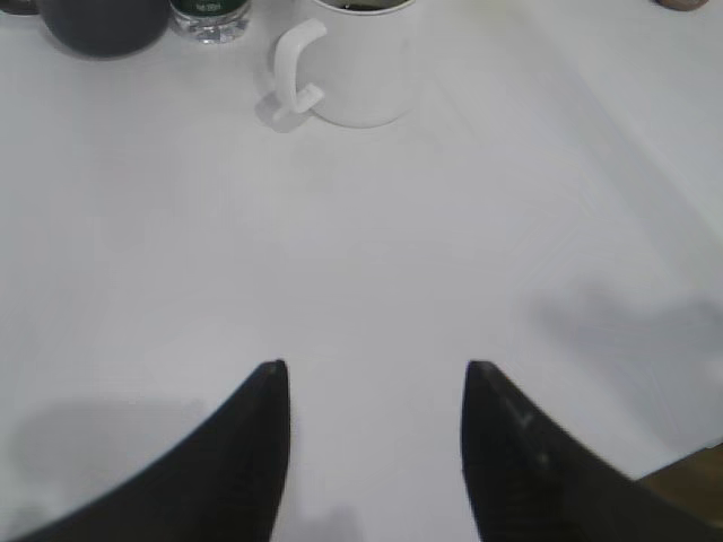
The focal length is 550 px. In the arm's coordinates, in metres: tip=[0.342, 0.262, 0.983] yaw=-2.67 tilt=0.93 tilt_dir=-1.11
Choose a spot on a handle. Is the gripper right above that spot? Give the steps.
Handle: pixel (292, 44)
Going straight down, the gripper lands at: (362, 507)
Error right in the picture ≈ -0.044 m
Error up in the picture ≈ 0.233 m
Picture right, in the arm's axes = (cos(yaw), sin(yaw)) = (cos(-2.67), sin(-2.67)) = (-0.891, -0.454)
Picture up, in the arm's axes = (-sin(yaw), cos(yaw)) = (0.454, -0.891)
Move = error right × picture right + error up × picture up = -0.044 × (-0.891, -0.454) + 0.233 × (0.454, -0.891) = (0.145, -0.188) m
New position = tip + move = (0.342, 0.262) + (0.145, -0.188) = (0.487, 0.074) m
Distance to move = √(0.145² + (-0.188)²) = 0.237 m
Lined up (within 0.02 m)? 0.237 ≥ 0.02, so no
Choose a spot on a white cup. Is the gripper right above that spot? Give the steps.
White cup: pixel (353, 61)
Going straight down, the gripper lands at: (362, 507)
Error right in the picture ≈ -0.009 m
Error up in the picture ≈ 0.240 m
Picture right, in the arm's axes = (cos(yaw), sin(yaw)) = (cos(-2.67), sin(-2.67)) = (-0.891, -0.454)
Picture up, in the arm's axes = (-sin(yaw), cos(yaw)) = (0.454, -0.891)
Move = error right × picture right + error up × picture up = -0.009 × (-0.891, -0.454) + 0.240 × (0.454, -0.891) = (0.117, -0.210) m
New position = tip + move = (0.342, 0.262) + (0.117, -0.210) = (0.459, 0.052) m
Distance to move = √(0.117² + (-0.210)²) = 0.240 m
Lined up (within 0.02 m)? 0.240 ≥ 0.02, so no
